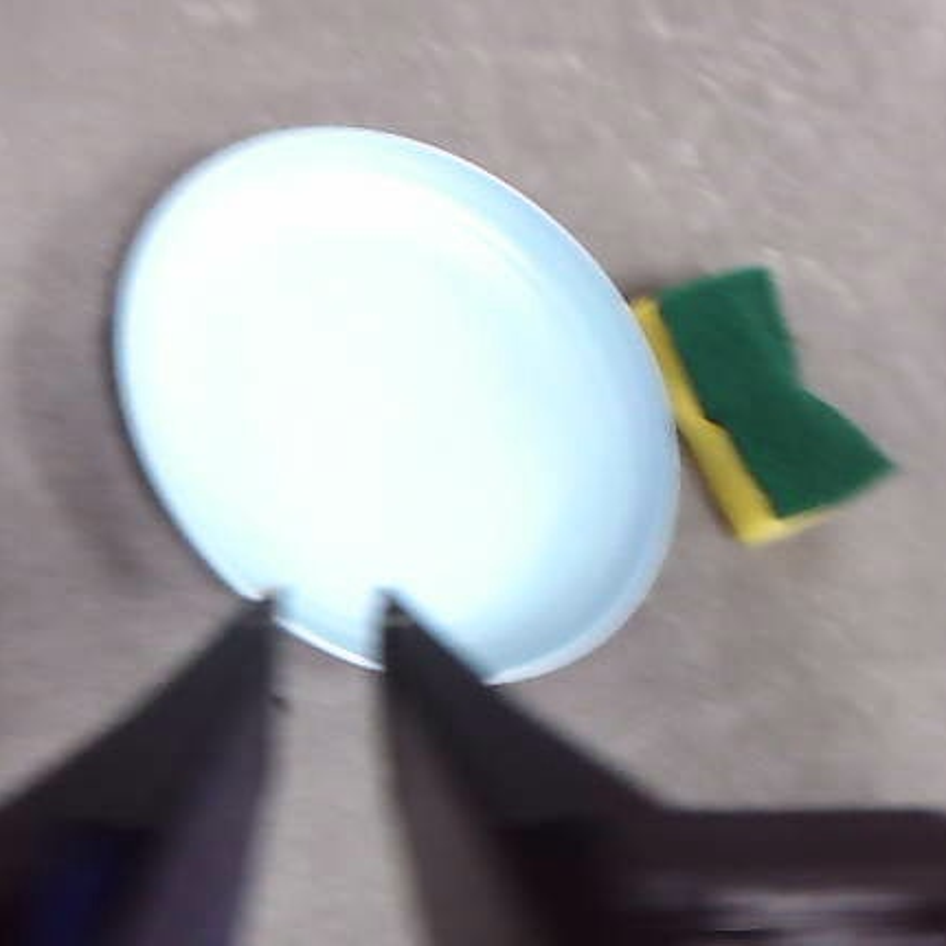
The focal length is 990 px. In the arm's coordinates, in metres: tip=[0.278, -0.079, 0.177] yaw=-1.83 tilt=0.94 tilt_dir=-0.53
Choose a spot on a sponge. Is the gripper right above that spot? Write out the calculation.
Sponge: at (769, 402)
Where the gripper would land: (108, 842)
Error right in the picture: about 0.227 m
Error up in the picture: about 0.162 m
Picture right, in the arm's axes = (cos(yaw), sin(yaw)) = (cos(-1.83), sin(-1.83)) = (-0.256, -0.967)
Picture up, in the arm's axes = (-sin(yaw), cos(yaw)) = (0.967, -0.256)
Move = error right * picture right + error up * picture up = 0.227 * (-0.256, -0.967) + 0.162 * (0.967, -0.256) = (0.099, -0.261) m
Goal = tip + move = (0.278, -0.079) + (0.099, -0.261) = (0.377, -0.340) m
Length of the move = sqrt(0.099^2 + (-0.261)^2) = 0.279 m
Lined up (within 0.02 m)? 0.279 >= 0.02, so no
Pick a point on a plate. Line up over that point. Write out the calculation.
Plate: at (389, 385)
Where the gripper would land: (108, 842)
Error right in the picture: about 0.079 m
Error up in the picture: about 0.151 m
Picture right, in the arm's axes = (cos(yaw), sin(yaw)) = (cos(-1.83), sin(-1.83)) = (-0.256, -0.967)
Picture up, in the arm's axes = (-sin(yaw), cos(yaw)) = (0.967, -0.256)
Move = error right * picture right + error up * picture up = 0.079 * (-0.256, -0.967) + 0.151 * (0.967, -0.256) = (0.126, -0.115) m
Goal = tip + move = (0.278, -0.079) + (0.126, -0.115) = (0.404, -0.194) m
Length of the move = sqrt(0.126^2 + (-0.115)^2) = 0.171 m
Lined up before moving (within 0.02 m)? 0.171 >= 0.02, so no
